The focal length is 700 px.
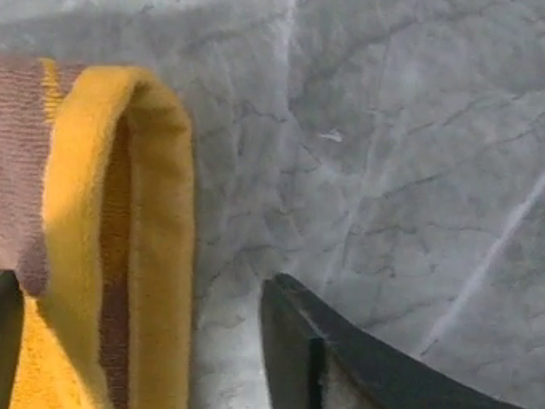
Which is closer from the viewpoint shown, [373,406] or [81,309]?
[373,406]

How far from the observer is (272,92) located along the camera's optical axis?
5.89 inches

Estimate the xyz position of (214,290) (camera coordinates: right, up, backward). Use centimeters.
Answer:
(-1.4, -2.0, -16.0)

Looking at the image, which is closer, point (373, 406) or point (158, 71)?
point (373, 406)

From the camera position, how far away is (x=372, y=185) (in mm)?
145

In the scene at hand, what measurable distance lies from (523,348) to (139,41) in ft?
0.34

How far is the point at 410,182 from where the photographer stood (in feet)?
0.47

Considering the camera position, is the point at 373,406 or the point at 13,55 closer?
the point at 373,406

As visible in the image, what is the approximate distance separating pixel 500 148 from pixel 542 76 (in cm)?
1.4

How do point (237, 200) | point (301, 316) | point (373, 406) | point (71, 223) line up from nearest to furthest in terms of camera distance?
point (373, 406), point (301, 316), point (71, 223), point (237, 200)

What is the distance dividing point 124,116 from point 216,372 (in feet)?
0.21

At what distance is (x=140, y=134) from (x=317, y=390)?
3.04 inches

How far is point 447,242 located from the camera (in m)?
0.14

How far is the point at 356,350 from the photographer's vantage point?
0.10m

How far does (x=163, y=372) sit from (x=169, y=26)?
79mm

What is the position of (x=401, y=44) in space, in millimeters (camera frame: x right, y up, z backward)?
(24, 31, -140)

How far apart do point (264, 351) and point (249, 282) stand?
1.8 cm

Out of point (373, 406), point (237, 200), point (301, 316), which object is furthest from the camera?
point (237, 200)

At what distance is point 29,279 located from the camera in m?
0.15

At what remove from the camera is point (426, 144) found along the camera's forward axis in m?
0.14

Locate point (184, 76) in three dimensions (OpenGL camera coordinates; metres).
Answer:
(-0.020, 0.029, -0.156)

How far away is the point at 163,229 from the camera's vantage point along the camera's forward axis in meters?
0.15

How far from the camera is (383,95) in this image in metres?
0.14
